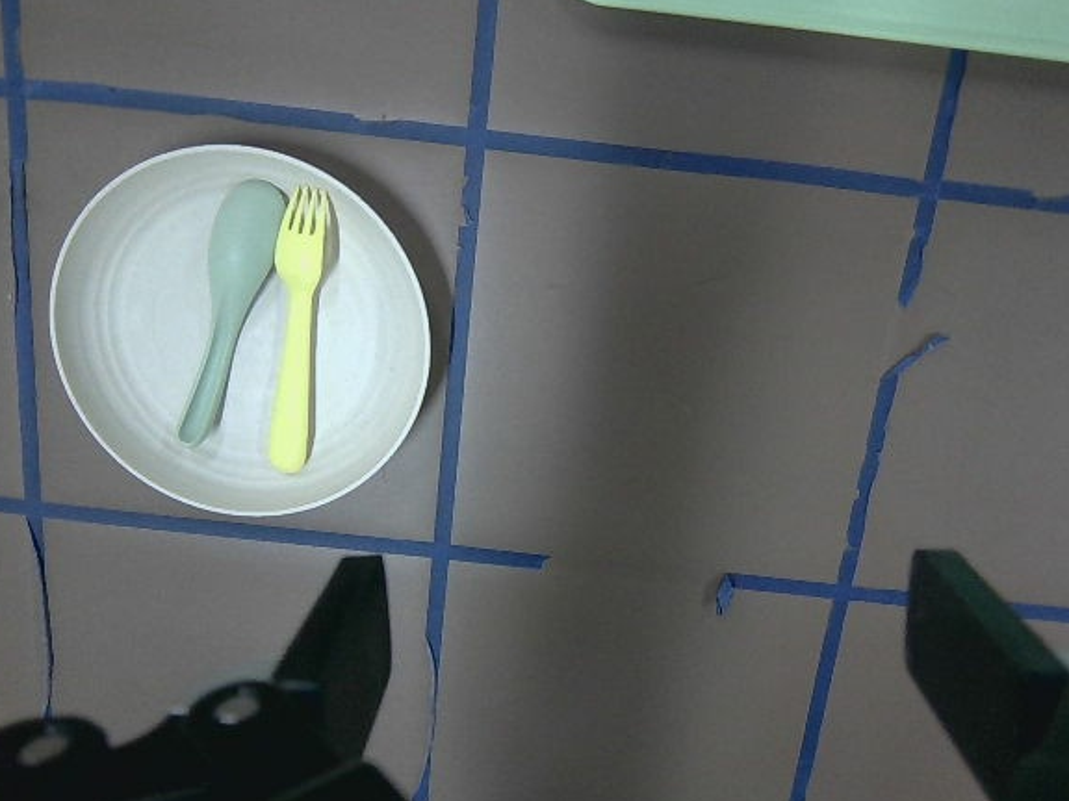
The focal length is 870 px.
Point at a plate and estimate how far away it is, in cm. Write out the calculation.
Position in the image: (128, 297)
Edge pixels: (51, 330), (427, 330)
Span in the image = 427 - 51 = 376 px
Real span ≈ 19.7 cm
Distance = focal length × real span / span in the image = 870 × 19.7 / 376 = 45.6 cm
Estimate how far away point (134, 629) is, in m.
0.52
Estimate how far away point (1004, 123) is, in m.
0.44
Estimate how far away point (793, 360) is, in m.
0.48
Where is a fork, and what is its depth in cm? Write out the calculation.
Position in the image: (305, 217)
Edge pixels: (283, 471), (306, 185)
Span in the image = √((306 - 283)² + (471 - 185)²) = 287 px
Real span ≈ 15.7 cm
Distance = focal length × real span / span in the image = 870 × 15.7 / 287 = 47.6 cm
